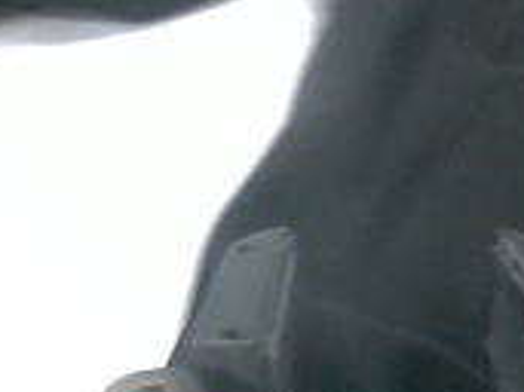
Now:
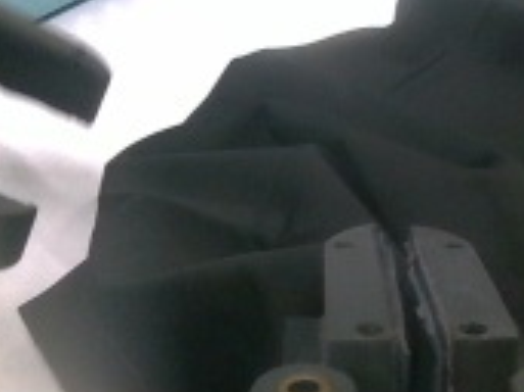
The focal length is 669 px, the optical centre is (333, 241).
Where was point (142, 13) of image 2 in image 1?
out of view
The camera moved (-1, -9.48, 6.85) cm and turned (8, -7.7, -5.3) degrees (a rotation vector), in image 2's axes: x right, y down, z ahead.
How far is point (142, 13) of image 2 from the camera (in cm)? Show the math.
In image 1: out of view, so can't triangulate
Depth ≈ 29.6 cm
